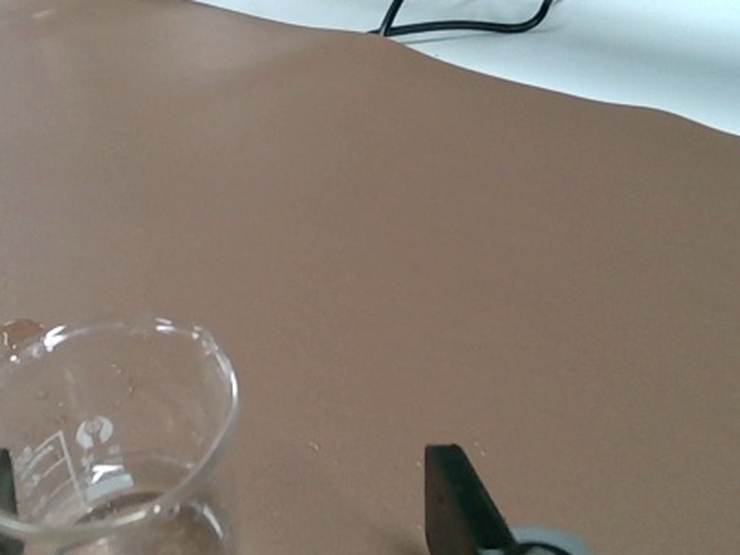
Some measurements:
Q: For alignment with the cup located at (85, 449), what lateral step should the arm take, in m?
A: Left by 0.035 m.
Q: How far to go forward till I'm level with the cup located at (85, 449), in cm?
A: About 1.7 cm.
